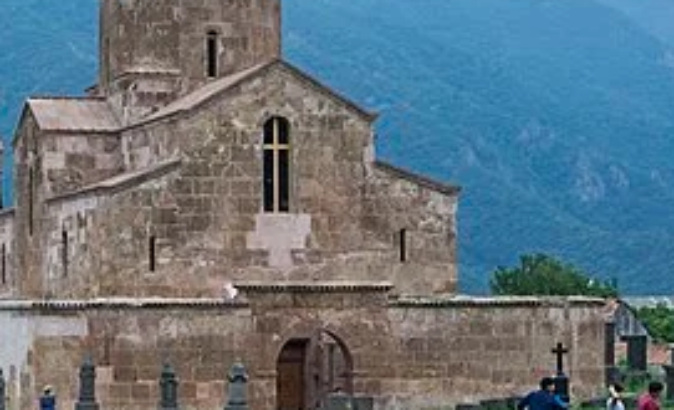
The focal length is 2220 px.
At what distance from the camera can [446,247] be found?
39862 millimetres

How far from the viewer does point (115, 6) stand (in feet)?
136

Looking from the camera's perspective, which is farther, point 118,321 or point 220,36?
point 220,36

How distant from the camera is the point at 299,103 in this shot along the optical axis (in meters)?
38.1

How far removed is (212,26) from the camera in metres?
41.0

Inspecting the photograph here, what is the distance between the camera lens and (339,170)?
38.5m

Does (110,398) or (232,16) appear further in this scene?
(232,16)

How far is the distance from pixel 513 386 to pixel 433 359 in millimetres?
1418

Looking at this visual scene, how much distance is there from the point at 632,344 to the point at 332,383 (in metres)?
7.86

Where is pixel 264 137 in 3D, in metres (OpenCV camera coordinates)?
(-1.23, -1.14, 37.81)

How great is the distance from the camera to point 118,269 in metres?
36.9

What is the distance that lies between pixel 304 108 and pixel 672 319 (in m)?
40.4

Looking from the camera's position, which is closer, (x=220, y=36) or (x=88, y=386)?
(x=88, y=386)

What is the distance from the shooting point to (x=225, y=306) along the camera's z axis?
115ft

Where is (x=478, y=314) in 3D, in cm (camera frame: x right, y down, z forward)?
(236, 183, 3751)

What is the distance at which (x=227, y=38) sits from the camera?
4098cm

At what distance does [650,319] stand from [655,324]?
1.57m

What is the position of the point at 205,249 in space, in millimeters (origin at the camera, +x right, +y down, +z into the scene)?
(-2209, 753, 37200)

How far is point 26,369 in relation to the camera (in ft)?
115

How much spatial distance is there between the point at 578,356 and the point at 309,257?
4.82m

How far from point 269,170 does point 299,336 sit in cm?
322
